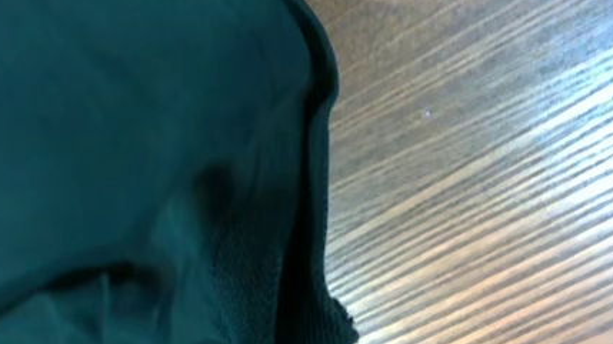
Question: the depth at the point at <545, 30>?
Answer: The depth is 0.16 m.

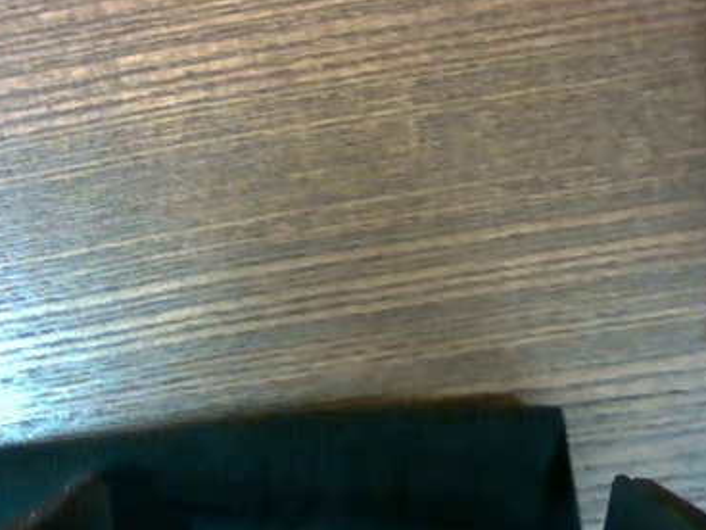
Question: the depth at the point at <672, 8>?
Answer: The depth is 0.12 m.

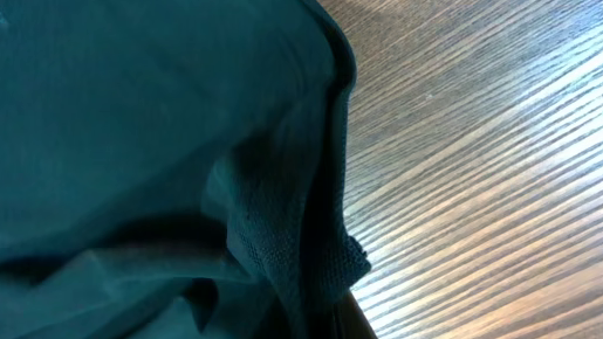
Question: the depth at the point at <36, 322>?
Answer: The depth is 0.24 m.

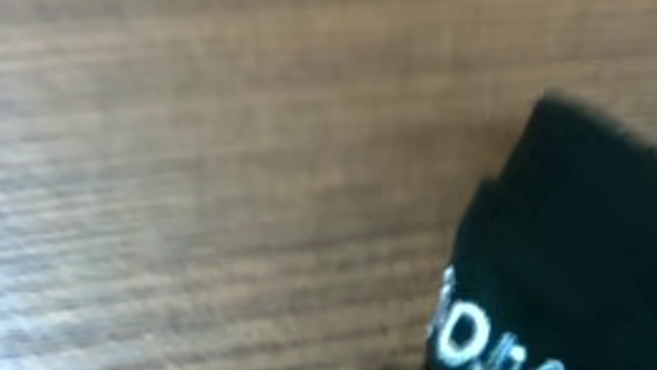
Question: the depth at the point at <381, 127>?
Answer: The depth is 0.13 m.

